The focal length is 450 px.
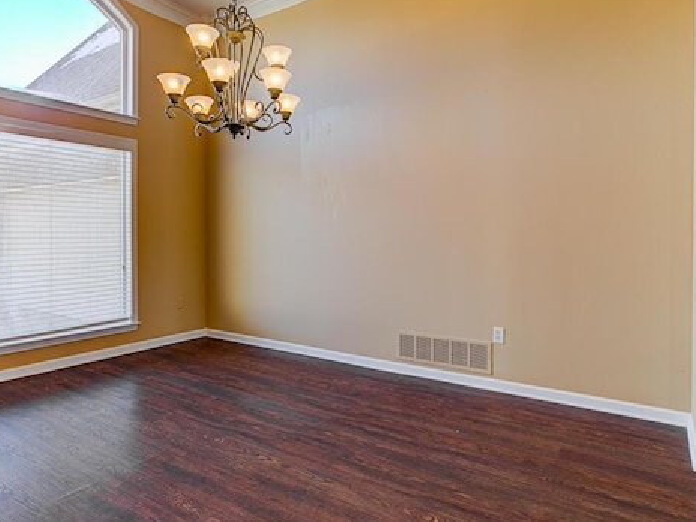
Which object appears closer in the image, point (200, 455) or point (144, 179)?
point (200, 455)

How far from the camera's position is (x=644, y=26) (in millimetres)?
2829

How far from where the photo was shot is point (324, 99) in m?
4.25

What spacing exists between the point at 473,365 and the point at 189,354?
273cm

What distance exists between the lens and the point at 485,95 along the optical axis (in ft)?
11.2

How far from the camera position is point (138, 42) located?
4418 mm

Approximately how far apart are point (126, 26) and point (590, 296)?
4806 millimetres

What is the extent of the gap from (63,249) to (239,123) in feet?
7.52

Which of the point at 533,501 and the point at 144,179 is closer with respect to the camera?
the point at 533,501

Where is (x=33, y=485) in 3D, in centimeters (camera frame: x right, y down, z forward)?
(-152, 108, 222)

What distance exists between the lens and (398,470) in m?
2.39

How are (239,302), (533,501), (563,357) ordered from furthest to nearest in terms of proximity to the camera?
(239,302)
(563,357)
(533,501)

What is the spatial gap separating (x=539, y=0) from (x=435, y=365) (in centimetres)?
286

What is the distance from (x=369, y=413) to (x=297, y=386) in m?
0.76

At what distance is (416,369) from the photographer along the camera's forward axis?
3873 millimetres

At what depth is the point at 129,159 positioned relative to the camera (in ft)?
14.6

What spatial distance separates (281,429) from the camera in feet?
9.38

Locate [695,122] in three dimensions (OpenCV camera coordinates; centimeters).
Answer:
(206, -83, 266)

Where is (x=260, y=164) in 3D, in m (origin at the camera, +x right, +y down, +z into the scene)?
(-0.94, -1.04, 4.74)

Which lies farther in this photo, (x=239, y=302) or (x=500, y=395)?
(x=239, y=302)

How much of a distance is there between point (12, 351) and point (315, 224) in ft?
9.12

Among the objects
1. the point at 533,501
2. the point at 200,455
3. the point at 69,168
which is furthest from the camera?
the point at 69,168

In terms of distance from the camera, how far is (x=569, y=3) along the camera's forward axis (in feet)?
9.99
